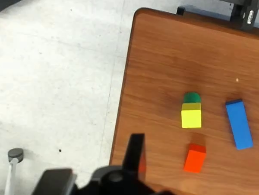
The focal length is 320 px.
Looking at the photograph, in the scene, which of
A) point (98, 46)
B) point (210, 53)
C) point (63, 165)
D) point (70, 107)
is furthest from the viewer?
point (63, 165)

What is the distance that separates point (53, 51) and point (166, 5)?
518 mm

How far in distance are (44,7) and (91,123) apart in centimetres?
52.4

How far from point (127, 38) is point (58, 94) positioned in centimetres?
41.9

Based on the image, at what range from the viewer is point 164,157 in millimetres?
602

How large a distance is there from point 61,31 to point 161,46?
0.929 metres

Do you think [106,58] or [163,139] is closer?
[163,139]

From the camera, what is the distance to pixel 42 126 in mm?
1565

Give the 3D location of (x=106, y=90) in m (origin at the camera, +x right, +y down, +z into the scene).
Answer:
(-0.095, -0.032, 1.421)

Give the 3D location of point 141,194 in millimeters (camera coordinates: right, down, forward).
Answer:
(4, 31, 102)

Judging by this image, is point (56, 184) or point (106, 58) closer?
point (56, 184)

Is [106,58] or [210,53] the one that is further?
[106,58]

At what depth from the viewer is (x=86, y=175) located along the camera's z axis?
1613mm

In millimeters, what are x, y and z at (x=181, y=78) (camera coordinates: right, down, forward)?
(90, -32, 539)

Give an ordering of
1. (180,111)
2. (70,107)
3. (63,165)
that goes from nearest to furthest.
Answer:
(180,111), (70,107), (63,165)

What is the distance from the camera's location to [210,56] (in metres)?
0.514

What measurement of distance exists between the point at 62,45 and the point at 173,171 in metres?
0.939

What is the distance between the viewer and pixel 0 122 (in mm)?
1615

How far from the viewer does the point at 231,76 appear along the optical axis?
518 millimetres

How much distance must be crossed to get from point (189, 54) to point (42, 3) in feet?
3.242

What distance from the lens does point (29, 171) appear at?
66.25 inches

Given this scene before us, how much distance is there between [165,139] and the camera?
58.8 cm

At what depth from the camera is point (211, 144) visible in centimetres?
57.1
